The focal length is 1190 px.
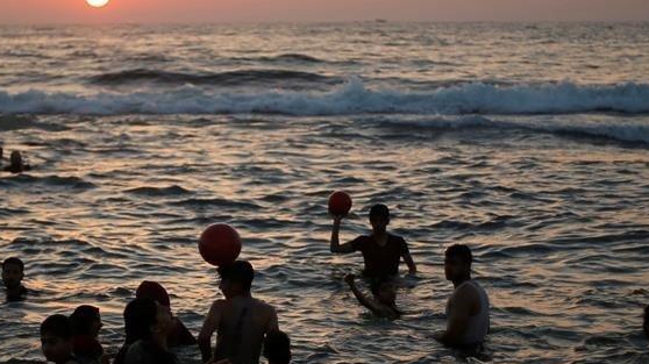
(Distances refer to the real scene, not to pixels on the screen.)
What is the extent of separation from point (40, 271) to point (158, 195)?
6.89 metres

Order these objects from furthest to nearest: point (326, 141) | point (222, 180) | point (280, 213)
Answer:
point (326, 141) > point (222, 180) > point (280, 213)

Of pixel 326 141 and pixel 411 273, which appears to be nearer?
pixel 411 273

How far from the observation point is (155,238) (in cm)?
1927

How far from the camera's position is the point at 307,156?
30.0 m

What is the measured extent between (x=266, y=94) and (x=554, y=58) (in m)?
27.4

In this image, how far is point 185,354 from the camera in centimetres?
1238

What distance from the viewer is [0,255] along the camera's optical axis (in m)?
18.0

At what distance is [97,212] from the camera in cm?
2184

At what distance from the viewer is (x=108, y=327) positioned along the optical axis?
13734 mm

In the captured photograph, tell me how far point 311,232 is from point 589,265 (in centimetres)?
479

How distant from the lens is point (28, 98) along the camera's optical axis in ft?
153

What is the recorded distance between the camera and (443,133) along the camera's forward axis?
34.9 m

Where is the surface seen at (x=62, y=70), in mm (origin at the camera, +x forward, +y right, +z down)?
(64067, -14264, -6081)

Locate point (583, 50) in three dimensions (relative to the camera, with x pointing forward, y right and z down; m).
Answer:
(77.68, 16.51, -8.41)

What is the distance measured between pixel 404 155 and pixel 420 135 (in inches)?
173

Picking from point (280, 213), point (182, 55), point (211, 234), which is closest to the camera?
point (211, 234)

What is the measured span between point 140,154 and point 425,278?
15979 millimetres

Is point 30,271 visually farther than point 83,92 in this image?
No

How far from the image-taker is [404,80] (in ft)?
176

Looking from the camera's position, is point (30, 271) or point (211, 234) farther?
point (30, 271)

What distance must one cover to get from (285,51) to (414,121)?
43.0 m

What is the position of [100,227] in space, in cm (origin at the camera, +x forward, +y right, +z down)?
(2028, -385, 78)
